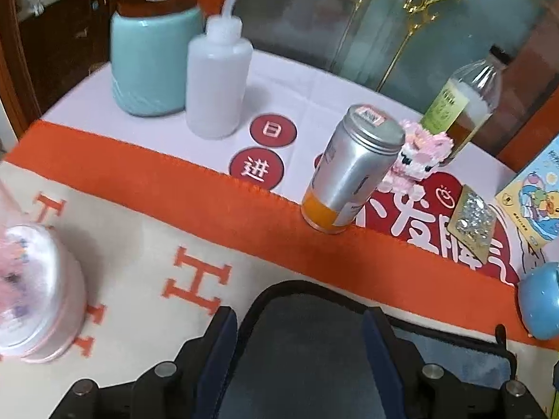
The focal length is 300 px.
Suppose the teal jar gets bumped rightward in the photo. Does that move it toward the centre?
yes
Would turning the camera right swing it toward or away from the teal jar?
away from
